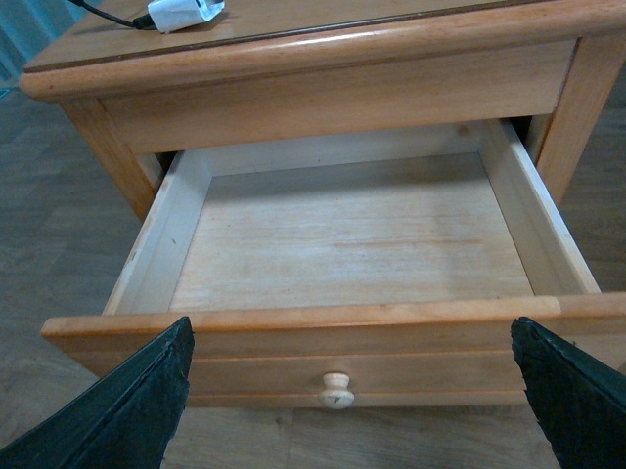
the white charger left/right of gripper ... left
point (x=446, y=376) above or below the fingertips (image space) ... below
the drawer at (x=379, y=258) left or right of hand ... right
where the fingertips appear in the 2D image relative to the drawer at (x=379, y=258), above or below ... below
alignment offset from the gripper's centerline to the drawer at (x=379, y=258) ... 5.5 cm right; 13.8 cm down
